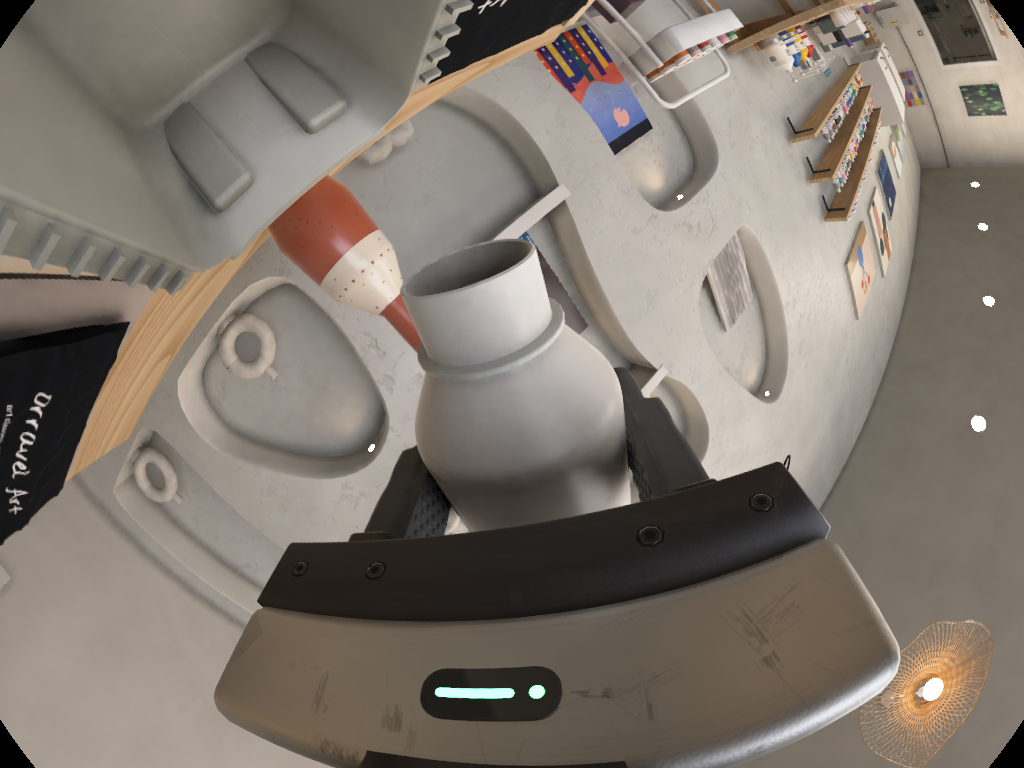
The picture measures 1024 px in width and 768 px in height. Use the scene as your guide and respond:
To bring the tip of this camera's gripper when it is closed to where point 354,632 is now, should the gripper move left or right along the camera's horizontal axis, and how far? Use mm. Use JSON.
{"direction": "left", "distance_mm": 34}

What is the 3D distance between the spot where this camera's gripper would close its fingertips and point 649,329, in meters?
1.065

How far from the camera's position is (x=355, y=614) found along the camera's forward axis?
0.171ft

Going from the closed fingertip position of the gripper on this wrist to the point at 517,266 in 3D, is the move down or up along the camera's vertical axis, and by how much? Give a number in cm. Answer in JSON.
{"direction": "up", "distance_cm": 3.4}

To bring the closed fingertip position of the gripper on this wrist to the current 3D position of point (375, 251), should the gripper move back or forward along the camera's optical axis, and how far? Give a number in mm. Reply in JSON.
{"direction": "forward", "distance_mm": 121}

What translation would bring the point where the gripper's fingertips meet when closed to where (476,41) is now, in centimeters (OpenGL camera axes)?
(-3.9, 30.3, -6.6)

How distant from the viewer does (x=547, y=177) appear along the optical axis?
3.090ft

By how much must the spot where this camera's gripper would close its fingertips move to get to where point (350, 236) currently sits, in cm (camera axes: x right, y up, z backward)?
(-13.7, 12.8, -10.6)

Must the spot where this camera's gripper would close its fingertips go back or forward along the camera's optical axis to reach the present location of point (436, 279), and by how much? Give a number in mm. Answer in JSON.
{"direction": "back", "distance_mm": 54}

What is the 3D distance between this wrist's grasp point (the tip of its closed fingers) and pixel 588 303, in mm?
1055

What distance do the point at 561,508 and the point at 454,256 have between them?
74mm

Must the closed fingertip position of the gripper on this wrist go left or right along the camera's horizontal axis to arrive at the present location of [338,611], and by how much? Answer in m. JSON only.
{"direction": "left", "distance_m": 0.040}

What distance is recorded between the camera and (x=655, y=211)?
1034 mm

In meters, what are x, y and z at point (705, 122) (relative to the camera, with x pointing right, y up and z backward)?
(0.752, 1.017, -1.043)

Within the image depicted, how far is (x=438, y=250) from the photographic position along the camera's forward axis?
38.99 inches

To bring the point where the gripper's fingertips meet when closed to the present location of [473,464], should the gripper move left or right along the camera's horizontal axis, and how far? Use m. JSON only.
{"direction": "left", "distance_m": 0.017}

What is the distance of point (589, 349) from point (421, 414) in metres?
0.049

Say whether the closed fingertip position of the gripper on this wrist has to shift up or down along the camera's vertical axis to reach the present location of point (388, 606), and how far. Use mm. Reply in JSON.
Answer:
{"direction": "down", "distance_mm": 28}

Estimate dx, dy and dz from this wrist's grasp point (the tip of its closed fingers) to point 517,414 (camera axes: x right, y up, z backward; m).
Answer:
(-0.007, 0.003, 0.069)
